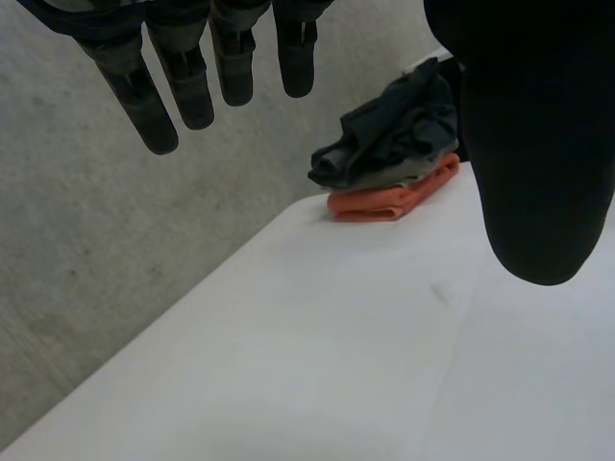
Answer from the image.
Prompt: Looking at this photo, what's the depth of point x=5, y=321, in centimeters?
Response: Point x=5, y=321 sits about 52.4 centimeters away.

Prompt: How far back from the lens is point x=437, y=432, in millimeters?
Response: Depth: 273 millimeters.

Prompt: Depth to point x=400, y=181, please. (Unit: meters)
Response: About 0.614 meters from the camera.

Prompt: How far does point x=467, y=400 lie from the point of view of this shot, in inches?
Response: 11.3 inches or so.

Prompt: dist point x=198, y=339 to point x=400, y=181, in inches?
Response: I'd say 15.6 inches.

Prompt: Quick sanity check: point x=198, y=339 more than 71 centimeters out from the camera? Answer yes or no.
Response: no

